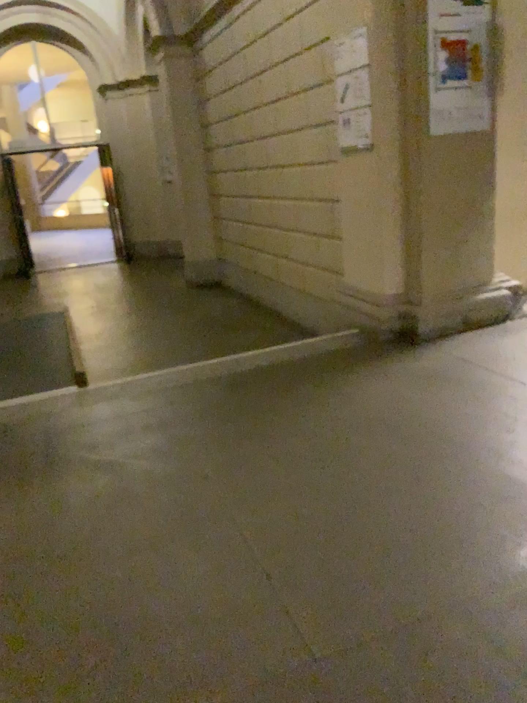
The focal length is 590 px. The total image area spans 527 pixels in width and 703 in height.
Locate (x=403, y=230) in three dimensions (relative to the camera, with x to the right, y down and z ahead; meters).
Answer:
(0.88, -0.70, 3.67)

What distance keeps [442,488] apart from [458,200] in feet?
7.05

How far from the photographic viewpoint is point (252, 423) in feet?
9.00

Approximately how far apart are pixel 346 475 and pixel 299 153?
3.40 m

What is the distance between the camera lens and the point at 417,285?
12.1ft

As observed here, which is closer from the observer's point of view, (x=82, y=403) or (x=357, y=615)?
(x=357, y=615)

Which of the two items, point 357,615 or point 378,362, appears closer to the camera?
point 357,615

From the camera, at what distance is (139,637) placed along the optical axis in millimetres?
1543

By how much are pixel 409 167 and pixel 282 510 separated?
238cm

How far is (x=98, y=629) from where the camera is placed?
5.20 feet

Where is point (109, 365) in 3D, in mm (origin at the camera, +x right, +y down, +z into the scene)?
(-1086, 153, 4199)

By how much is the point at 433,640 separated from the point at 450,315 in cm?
257

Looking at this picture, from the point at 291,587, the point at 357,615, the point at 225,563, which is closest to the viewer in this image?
the point at 357,615

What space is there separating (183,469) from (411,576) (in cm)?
104

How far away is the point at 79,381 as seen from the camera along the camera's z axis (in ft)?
12.4

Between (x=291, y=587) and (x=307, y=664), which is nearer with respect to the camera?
(x=307, y=664)

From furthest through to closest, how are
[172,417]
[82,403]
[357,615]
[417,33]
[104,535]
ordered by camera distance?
[417,33]
[82,403]
[172,417]
[104,535]
[357,615]

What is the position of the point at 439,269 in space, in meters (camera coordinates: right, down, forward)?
(1.10, -0.47, 3.68)

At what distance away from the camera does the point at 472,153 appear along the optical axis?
11.7 ft

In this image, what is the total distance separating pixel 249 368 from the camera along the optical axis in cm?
344

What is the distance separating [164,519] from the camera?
2.05m

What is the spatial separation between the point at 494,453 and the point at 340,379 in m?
1.03

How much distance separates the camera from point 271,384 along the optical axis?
3178 mm
